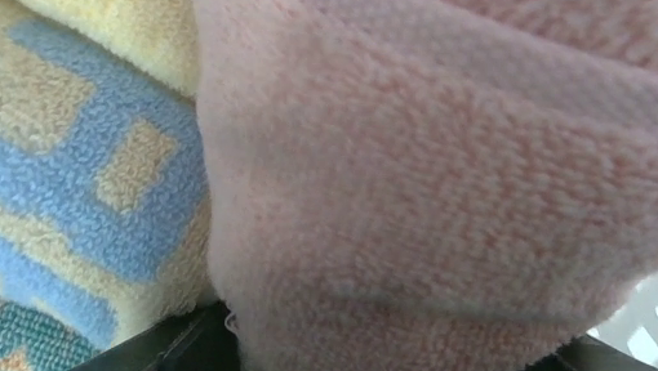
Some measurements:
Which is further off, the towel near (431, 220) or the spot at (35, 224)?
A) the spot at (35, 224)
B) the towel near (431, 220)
A

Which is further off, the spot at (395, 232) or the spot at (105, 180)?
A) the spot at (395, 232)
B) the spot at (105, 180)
B

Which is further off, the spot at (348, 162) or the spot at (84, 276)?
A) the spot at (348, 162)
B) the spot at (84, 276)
B

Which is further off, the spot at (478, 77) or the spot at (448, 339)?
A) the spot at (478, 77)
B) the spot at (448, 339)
B

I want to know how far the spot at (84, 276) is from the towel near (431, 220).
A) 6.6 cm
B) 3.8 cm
A

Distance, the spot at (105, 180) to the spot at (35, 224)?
1.4 cm

